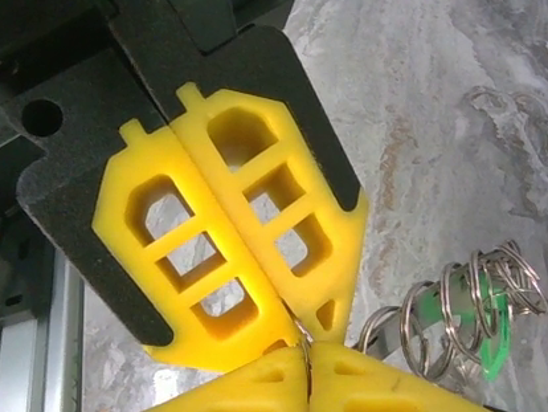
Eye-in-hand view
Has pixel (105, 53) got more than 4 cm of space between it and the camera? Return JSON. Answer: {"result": true}
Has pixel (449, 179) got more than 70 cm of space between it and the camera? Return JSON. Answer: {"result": false}
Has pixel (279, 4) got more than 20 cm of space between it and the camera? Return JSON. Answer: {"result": false}
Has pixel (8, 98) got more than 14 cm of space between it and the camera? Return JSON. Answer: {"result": false}
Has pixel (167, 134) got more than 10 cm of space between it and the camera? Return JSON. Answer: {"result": false}
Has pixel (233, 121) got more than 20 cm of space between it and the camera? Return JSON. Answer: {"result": false}
